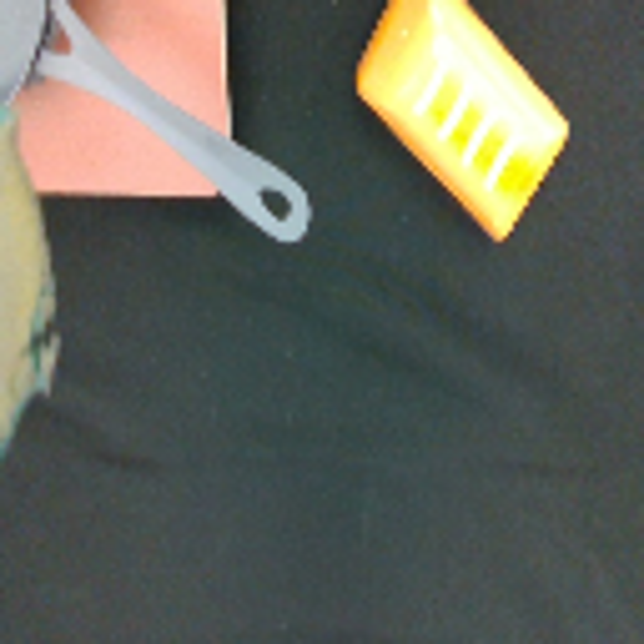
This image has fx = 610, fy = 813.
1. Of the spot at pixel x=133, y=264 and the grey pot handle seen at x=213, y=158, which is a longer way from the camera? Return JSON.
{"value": "spot at pixel x=133, y=264"}
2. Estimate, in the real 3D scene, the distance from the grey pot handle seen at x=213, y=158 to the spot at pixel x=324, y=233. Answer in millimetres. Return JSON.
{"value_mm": 114}
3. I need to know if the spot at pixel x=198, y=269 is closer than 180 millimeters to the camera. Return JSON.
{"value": false}
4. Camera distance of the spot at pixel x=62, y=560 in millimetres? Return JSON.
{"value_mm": 392}
